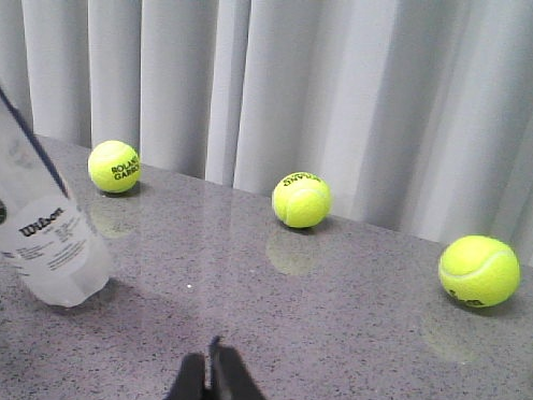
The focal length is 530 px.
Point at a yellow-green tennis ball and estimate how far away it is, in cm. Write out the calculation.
Location: (478, 266)
Edge pixels: (479, 236), (479, 306)
Apparent size = 306 − 236 = 70 px
True size ≈ 6.6 cm
Distance = focal length × true size ÷ apparent size = 530 × 6.6 ÷ 70 = 50.0 cm
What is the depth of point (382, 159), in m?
0.645
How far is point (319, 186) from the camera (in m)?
0.623
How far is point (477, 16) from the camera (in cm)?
54.8
